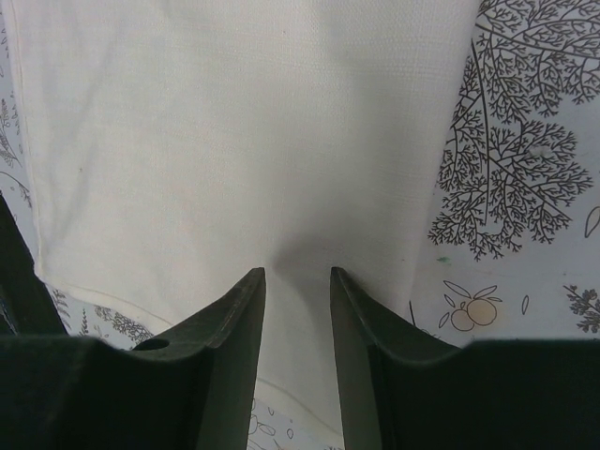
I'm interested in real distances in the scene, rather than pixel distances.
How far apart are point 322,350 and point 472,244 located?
8.1 cm

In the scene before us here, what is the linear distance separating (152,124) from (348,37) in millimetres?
104

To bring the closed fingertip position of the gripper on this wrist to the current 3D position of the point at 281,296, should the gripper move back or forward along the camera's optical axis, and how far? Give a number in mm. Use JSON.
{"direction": "forward", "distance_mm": 19}

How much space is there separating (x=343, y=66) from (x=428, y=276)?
0.082 m

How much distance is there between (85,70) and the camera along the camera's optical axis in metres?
0.190

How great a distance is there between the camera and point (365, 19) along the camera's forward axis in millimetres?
123

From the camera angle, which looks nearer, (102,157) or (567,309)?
(567,309)

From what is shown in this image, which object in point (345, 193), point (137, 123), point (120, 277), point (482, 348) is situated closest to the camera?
point (482, 348)

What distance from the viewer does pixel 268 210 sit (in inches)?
6.37

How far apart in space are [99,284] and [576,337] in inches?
9.62

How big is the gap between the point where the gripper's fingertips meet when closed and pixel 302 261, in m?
0.012

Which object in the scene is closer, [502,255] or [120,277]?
[502,255]

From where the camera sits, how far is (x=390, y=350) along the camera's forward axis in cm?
6.8

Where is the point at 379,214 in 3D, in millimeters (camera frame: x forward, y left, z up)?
(140, -30, 6)

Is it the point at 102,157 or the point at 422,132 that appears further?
the point at 102,157

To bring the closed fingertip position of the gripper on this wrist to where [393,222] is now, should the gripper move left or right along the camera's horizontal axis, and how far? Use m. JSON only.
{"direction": "right", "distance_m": 0.036}

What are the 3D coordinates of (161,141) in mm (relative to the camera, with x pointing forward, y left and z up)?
(179, 68, 43)

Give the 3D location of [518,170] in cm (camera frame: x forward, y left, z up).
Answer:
(11.5, -6.9, 1.9)

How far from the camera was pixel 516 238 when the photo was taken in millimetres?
120

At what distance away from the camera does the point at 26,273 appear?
270 mm

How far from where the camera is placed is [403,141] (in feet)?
0.422

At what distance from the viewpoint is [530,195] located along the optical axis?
11.5cm

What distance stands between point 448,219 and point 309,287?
0.212 feet

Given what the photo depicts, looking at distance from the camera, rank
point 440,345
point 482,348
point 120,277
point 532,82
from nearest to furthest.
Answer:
point 482,348 < point 440,345 < point 532,82 < point 120,277

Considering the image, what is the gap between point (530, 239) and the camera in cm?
11.8

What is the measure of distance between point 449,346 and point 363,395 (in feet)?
0.066

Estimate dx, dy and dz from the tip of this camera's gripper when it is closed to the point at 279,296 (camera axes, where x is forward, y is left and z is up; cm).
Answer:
(2.0, 0.8, -1.2)
